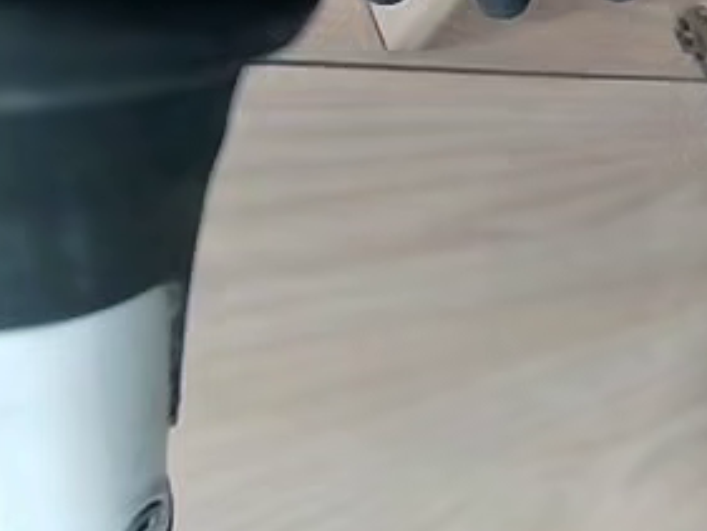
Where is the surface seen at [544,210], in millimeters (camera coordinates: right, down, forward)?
(103, -30, 424)

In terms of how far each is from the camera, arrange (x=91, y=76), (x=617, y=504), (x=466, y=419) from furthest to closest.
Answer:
(x=617, y=504), (x=466, y=419), (x=91, y=76)

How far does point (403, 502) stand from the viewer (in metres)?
0.36

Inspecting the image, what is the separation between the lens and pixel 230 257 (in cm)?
32.2

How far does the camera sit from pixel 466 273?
0.39 meters

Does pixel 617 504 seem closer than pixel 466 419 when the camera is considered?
No

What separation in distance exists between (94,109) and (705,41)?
59.5cm

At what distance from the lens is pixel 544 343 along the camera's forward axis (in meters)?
0.41

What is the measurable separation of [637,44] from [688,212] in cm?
11.8

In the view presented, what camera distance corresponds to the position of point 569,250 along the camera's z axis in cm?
43.2

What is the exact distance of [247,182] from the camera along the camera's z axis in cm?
32.8

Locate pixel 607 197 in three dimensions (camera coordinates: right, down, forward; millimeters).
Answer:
(150, -40, 456)

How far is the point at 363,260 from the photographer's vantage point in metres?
0.35

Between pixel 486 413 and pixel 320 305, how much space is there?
105mm

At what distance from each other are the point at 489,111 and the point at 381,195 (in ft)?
0.29

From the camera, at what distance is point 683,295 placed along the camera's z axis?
1.609 ft

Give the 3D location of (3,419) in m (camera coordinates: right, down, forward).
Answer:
(-0.028, 0.012, 0.070)

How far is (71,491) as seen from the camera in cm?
7.7

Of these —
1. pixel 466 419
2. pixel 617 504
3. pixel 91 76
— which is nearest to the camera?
pixel 91 76

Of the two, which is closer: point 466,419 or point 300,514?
point 300,514

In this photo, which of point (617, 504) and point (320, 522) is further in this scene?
point (617, 504)

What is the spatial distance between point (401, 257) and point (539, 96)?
0.14m

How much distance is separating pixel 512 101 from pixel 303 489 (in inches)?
8.71
